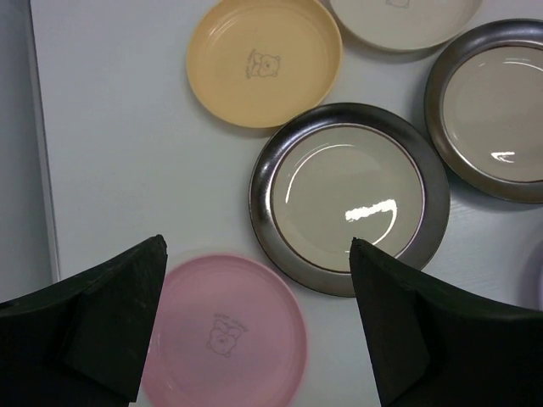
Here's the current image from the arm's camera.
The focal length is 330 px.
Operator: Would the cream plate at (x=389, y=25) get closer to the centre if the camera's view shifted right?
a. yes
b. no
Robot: a
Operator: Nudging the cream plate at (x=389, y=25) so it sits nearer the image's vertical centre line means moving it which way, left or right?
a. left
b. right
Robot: a
